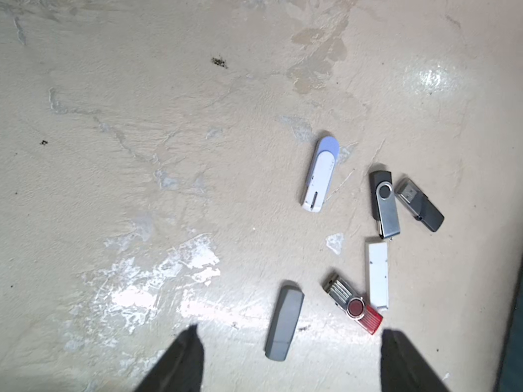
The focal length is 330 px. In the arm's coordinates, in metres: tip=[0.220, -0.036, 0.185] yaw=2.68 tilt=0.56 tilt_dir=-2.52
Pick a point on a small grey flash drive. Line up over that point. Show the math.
Small grey flash drive: at (281, 331)
Spot straight below the gripper: (237, 234)
Error right in the image: about 0.034 m
Error up in the image: about -0.073 m
Image right, in the arm's axes = (cos(yaw), sin(yaw)) = (cos(2.68), sin(2.68)) = (-0.895, 0.445)
Image up, in the arm's axes = (-sin(yaw), cos(yaw)) = (-0.445, -0.895)
Move = error right * image right + error up * image up = 0.034 * (-0.895, 0.445) + (-0.073) * (-0.445, -0.895) = (0.002, 0.080) m
New position = tip + move = (0.220, -0.036) + (0.002, 0.080) = (0.222, 0.044) m
Distance to move = sqrt(0.002^2 + 0.080^2) = 0.080 m
Already lined up (within 0.02 m)? 0.080 >= 0.02, so no
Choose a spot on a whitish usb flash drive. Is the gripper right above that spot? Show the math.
Whitish usb flash drive: at (327, 149)
Spot straight below the gripper: (237, 234)
Error right in the image: about 0.073 m
Error up in the image: about 0.063 m
Image right, in the arm's axes = (cos(yaw), sin(yaw)) = (cos(2.68), sin(2.68)) = (-0.895, 0.445)
Image up, in the arm's axes = (-sin(yaw), cos(yaw)) = (-0.445, -0.895)
Move = error right * image right + error up * image up = 0.073 * (-0.895, 0.445) + 0.063 * (-0.445, -0.895) = (-0.093, -0.024) m
New position = tip + move = (0.220, -0.036) + (-0.093, -0.024) = (0.127, -0.060) m
Distance to move = sqrt((-0.093)^2 + (-0.024)^2) = 0.096 m
Lined up (within 0.02 m)? 0.096 >= 0.02, so no
